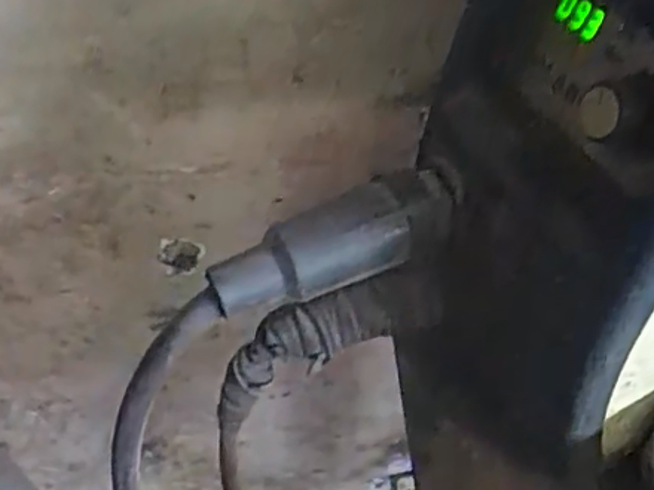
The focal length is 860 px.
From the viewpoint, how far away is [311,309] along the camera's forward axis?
38.0cm

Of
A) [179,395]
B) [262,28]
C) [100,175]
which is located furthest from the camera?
[179,395]

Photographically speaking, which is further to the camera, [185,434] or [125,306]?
[185,434]

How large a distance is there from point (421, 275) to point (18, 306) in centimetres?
43.7

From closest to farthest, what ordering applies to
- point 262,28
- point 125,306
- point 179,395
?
point 262,28, point 125,306, point 179,395

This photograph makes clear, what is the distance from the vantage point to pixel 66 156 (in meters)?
0.589

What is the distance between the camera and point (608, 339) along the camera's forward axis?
303 millimetres

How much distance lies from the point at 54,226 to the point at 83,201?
0.036 m

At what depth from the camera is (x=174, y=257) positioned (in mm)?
659

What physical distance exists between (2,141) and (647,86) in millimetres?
440

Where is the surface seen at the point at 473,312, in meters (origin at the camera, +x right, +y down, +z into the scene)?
(0.064, 0.030, 0.375)

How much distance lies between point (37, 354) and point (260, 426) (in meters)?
0.218

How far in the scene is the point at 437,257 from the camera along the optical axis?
36.2cm

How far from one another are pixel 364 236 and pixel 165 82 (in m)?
0.260

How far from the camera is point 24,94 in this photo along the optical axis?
22.01 inches

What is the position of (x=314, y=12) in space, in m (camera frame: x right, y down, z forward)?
(-0.008, -0.145, 0.536)

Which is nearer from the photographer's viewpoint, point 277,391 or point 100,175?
point 100,175

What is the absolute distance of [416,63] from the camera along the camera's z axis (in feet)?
1.803

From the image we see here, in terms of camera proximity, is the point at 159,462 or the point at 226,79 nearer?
the point at 226,79

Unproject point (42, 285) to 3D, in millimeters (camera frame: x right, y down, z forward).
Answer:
(-226, 32, 681)

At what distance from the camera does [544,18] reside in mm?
328

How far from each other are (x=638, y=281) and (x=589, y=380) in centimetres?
4.9

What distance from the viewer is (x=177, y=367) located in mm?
746
